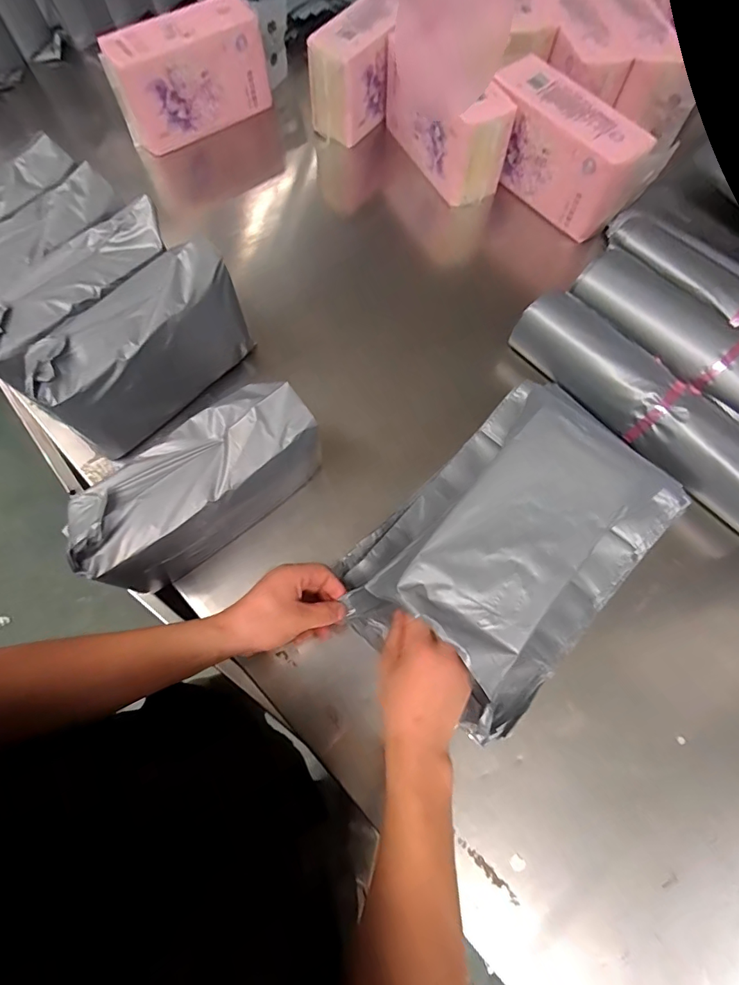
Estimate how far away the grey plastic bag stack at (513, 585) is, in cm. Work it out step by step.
Edges: (569, 397), (372, 646)
True size ≈ 34.9 cm
Size in the image = √((569 - 372)² + (646 - 397)²) = 318 px
Focal length ≈ 460 px
Depth = focal length × true size / size in the image = 460 × 34.9 / 318 = 50.5 cm
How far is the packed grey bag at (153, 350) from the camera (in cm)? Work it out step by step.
Edges: (40, 406), (228, 271)
True size ≈ 27.9 cm
Size in the image = √((228 - 40)² + (406 - 271)²) = 231 px
Depth = focal length × true size / size in the image = 460 × 27.9 / 231 = 55.6 cm
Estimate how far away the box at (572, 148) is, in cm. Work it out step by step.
Edges: (495, 75), (650, 183)
True size ≈ 29.6 cm
Size in the image = √((650 - 495)² + (183 - 75)²) = 189 px
Depth = focal length × true size / size in the image = 460 × 29.6 / 189 = 72.0 cm
